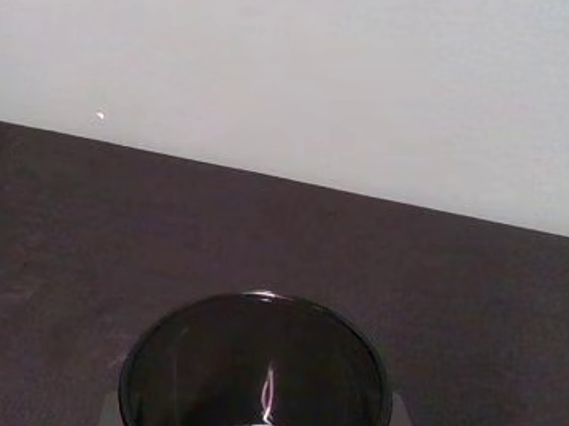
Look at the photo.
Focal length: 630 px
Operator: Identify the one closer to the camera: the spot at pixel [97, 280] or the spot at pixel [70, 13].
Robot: The spot at pixel [97, 280].
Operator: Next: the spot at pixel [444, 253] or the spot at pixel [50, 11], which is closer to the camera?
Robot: The spot at pixel [444, 253].
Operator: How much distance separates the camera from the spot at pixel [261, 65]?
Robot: About 0.340 m.
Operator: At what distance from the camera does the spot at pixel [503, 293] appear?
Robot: About 0.283 m.
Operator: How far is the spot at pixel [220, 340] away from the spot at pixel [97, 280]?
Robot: About 0.120 m.
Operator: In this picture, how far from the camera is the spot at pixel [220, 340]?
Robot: About 0.185 m.
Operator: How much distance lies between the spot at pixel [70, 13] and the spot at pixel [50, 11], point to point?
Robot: About 0.016 m.
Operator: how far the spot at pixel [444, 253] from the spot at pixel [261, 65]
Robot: About 0.137 m.
